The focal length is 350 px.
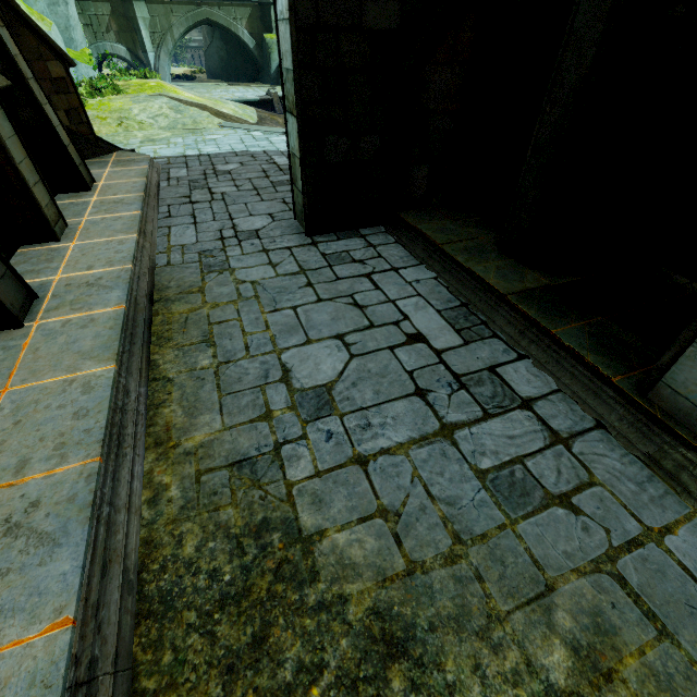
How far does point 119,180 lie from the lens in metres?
8.12

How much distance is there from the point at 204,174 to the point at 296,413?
873 cm

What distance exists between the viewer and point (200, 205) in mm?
7773

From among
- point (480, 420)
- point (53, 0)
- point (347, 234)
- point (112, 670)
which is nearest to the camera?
point (112, 670)

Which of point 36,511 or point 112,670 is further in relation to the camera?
point 36,511

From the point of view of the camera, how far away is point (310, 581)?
7.92 feet

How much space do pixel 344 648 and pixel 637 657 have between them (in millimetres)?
1792

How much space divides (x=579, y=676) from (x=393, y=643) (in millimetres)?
1097

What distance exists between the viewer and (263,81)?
1113 inches

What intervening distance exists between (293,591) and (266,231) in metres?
6.02

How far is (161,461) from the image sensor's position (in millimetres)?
3082

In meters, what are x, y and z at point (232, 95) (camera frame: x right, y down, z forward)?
(-7.56, -16.50, 22.70)

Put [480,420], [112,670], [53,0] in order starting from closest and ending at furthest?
[112,670], [480,420], [53,0]

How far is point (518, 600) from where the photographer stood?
2336 millimetres

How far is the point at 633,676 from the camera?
6.78 ft

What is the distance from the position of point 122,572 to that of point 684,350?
4.67 metres

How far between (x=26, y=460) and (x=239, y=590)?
200cm

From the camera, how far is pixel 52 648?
1915 millimetres

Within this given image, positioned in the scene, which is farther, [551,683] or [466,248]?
[466,248]

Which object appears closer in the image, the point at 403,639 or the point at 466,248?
the point at 403,639

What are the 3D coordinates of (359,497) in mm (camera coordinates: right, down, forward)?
(94, 1218, 2855)

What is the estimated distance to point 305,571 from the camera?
2459mm

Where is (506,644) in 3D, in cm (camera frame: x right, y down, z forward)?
(99, 184, 217)
